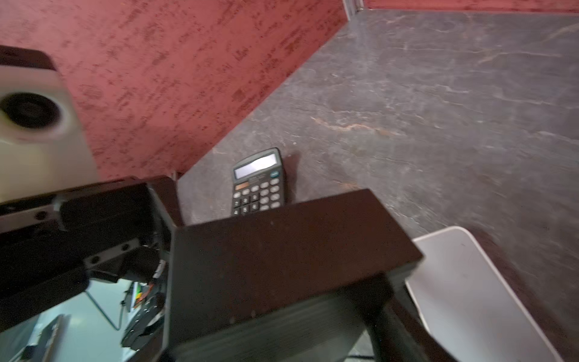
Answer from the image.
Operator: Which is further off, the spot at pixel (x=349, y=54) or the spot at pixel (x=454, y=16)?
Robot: The farther one is the spot at pixel (x=349, y=54).
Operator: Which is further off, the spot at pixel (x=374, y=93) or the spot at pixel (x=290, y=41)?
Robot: The farther one is the spot at pixel (x=290, y=41).
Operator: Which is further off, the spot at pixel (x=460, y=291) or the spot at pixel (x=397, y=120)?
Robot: The farther one is the spot at pixel (x=397, y=120).
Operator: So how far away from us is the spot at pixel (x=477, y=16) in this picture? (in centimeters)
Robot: Estimated at 34.1 cm.
